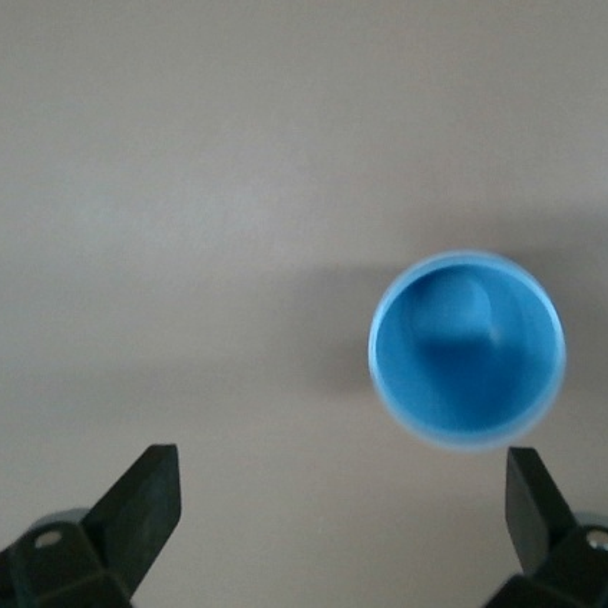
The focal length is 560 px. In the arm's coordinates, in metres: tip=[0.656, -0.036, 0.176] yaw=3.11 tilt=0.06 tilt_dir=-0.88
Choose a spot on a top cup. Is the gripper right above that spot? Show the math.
Top cup: at (466, 336)
Spot straight below the gripper: (372, 362)
Offset right in the image ≈ 0.056 m
Offset up in the image ≈ 0.016 m
Image right, in the arm's axes = (cos(yaw), sin(yaw)) = (cos(3.11), sin(3.11)) = (-1.000, 0.032)
Image up, in the arm's axes = (-sin(yaw), cos(yaw)) = (-0.032, -1.000)
Move = offset right * image right + offset up * image up = 0.056 * (-1.000, 0.032) + 0.016 * (-0.032, -1.000) = (-0.057, -0.014) m
New position = tip + move = (0.656, -0.036) + (-0.057, -0.014) = (0.599, -0.050) m
Distance to move = sqrt((-0.057)^2 + (-0.014)^2) = 0.059 m
Lined up (within 0.02 m)? 0.059 >= 0.02, so no
